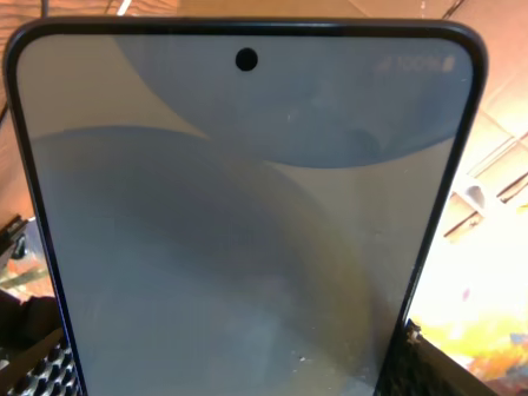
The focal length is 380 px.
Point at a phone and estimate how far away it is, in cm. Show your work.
Pixel: (242, 145)
Edge pixels: (38, 220), (436, 220)
Size in the image = 436 - 38 = 398 px
Real size ~ 7.5 cm
Depth = focal length * real size / size in the image = 380 * 7.5 / 398 = 7.2 cm
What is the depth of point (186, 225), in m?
0.073
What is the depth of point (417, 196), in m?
0.068
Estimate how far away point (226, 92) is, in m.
0.062
